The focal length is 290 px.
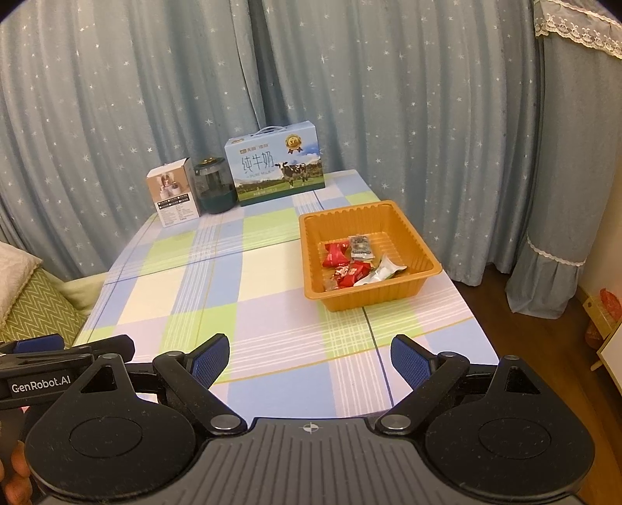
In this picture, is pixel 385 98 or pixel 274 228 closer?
pixel 274 228

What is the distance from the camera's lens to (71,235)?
40.98 inches

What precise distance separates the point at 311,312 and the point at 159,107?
92.5cm

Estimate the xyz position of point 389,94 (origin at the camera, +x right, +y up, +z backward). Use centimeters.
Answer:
(29.0, 63.9, -90.1)

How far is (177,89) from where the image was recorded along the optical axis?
81.2 centimetres

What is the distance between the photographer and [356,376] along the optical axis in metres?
0.374

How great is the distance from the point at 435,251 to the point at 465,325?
1.134 m

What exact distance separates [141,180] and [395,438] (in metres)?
1.226

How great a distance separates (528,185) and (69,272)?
2.403 meters

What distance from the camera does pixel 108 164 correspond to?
91.3cm

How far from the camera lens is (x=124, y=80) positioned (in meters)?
0.728

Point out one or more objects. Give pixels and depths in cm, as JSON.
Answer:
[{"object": "orange plastic tray", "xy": [420, 249], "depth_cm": 47.3}, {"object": "blue cardboard milk carton", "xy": [276, 171], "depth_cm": 84.2}]

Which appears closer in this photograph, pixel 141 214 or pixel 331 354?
pixel 331 354

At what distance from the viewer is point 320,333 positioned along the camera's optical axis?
0.445m

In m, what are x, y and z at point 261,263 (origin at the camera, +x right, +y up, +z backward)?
(-0.106, 0.011, -0.625)

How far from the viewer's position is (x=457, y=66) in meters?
0.847

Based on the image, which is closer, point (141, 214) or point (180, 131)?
point (180, 131)

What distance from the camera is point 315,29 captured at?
0.742 meters
